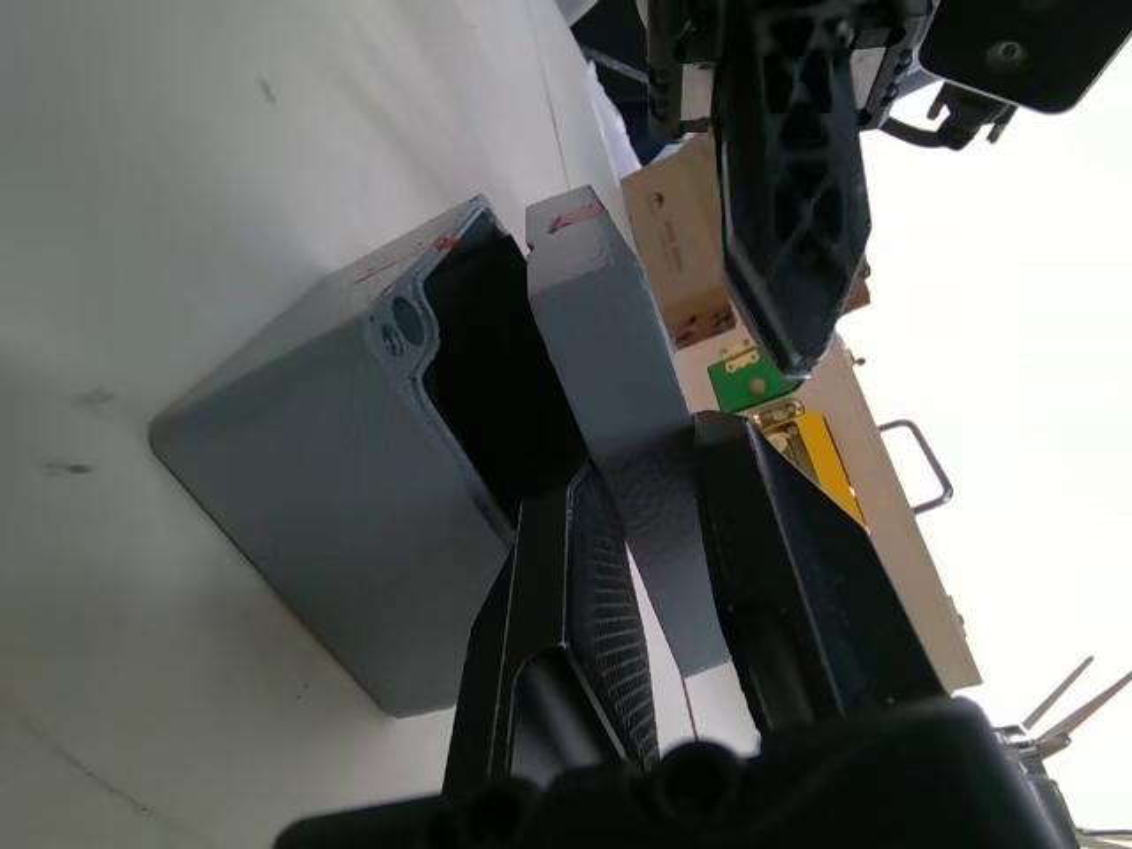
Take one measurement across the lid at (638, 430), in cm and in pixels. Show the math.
Real span ≈ 1.4 cm
Endpoints: (590, 448), (688, 412)
Span in pixels = sqrt((688 - 590)^2 + (448 - 412)^2) = 104 px
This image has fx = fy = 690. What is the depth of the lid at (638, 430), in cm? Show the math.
Distance = focal length * real span / span in pixels = 690 * 1.4 / 104 = 9.3 cm
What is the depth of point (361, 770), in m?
0.116
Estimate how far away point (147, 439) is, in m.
0.097
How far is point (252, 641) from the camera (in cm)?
10.3
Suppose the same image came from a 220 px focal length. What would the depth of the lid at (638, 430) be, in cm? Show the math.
Distance = focal length * real span / span in pixels = 220 * 1.4 / 104 = 3.0 cm
